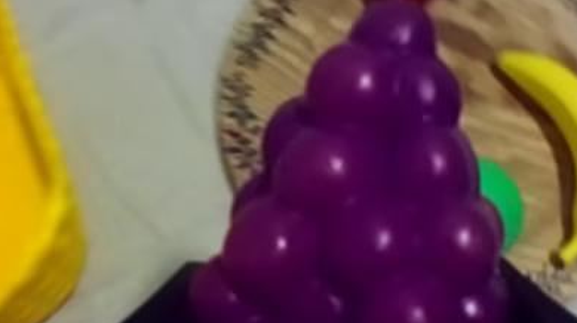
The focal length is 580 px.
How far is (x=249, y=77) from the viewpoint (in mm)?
407

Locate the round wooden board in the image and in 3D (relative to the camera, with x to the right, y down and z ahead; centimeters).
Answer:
[499,11], at (17.0, -12.3, 43.3)

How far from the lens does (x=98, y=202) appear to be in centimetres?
38.9

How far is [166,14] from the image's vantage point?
0.436 metres

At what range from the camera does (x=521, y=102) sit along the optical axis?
1.344ft

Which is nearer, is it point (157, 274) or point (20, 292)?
point (20, 292)

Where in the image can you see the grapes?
(371,205)

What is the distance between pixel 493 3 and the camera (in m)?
0.434

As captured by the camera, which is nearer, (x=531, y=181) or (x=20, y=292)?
(x=20, y=292)

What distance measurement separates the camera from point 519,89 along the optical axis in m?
0.413

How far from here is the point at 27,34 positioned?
0.432 metres

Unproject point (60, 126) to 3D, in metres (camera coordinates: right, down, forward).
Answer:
(-0.172, -0.026, 0.407)

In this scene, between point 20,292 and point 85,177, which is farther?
point 85,177

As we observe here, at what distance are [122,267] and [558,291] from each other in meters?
0.299

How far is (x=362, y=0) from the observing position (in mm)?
434

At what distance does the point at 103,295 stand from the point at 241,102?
0.539 ft

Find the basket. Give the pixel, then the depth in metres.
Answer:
(22, 71), 0.298 metres

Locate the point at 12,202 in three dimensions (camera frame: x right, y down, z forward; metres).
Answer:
(-0.203, 0.030, 0.386)

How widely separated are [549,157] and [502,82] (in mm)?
69

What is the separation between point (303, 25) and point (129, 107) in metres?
0.143
